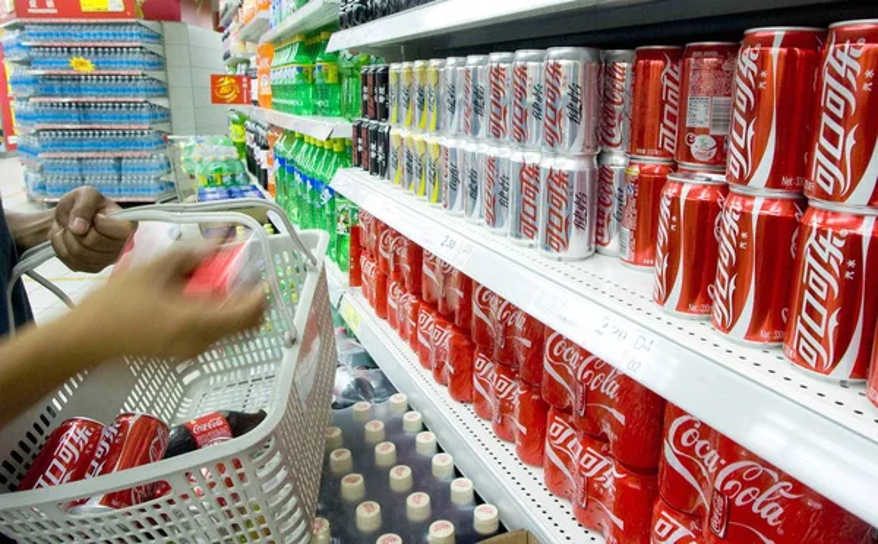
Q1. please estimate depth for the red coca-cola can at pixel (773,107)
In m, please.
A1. It's about 0.753 m away.

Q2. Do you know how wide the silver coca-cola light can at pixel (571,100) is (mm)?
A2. 55 mm, roughly.

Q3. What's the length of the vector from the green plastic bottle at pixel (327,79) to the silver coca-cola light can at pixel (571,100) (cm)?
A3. The distance is about 140.9 cm.

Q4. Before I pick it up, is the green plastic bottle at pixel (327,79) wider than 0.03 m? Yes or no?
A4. Yes.

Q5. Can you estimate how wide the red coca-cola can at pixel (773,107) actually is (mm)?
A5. Around 64 mm across.

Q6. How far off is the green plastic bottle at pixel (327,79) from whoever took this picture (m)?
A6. That's 2.291 m.

